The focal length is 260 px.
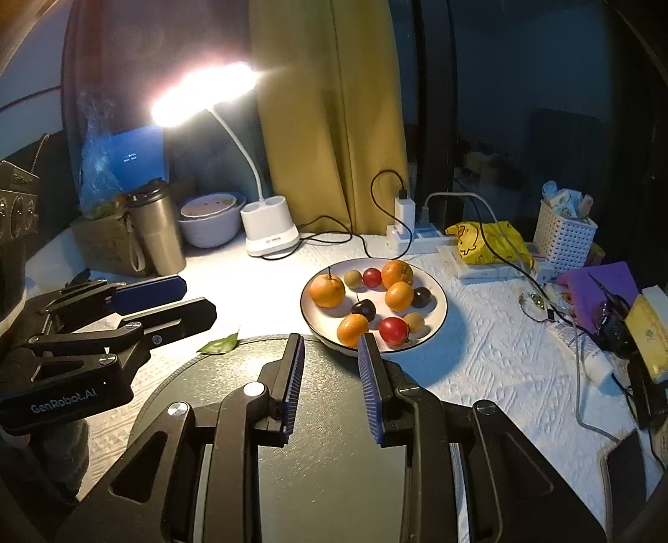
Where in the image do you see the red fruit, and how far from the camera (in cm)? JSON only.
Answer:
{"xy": [393, 330], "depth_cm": 25.8}

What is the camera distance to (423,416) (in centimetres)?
6.5

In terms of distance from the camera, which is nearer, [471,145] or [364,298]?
[364,298]

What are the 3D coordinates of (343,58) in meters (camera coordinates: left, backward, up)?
(-0.020, -0.302, 0.338)

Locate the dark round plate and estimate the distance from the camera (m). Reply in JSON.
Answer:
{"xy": [326, 460], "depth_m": 0.173}

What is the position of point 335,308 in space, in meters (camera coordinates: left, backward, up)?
(-0.006, -0.324, -0.045)

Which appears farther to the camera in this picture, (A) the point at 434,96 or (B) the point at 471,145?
(B) the point at 471,145

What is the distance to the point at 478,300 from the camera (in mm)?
320

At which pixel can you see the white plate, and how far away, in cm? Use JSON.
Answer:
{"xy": [439, 301], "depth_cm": 30.2}

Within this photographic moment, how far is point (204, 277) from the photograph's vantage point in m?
0.405

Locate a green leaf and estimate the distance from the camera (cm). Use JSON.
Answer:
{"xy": [219, 346], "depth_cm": 28.2}

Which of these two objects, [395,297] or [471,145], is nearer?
[395,297]

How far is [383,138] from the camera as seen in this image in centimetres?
37.4

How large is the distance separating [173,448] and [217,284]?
14.55 inches

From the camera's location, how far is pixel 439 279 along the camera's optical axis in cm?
36.8

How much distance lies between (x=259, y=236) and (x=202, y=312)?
14.71 inches

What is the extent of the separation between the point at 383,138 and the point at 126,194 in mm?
513

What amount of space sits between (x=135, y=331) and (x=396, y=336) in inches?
9.07

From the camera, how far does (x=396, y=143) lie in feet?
1.214

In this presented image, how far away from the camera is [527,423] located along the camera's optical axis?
6.46 inches

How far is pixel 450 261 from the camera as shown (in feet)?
1.242
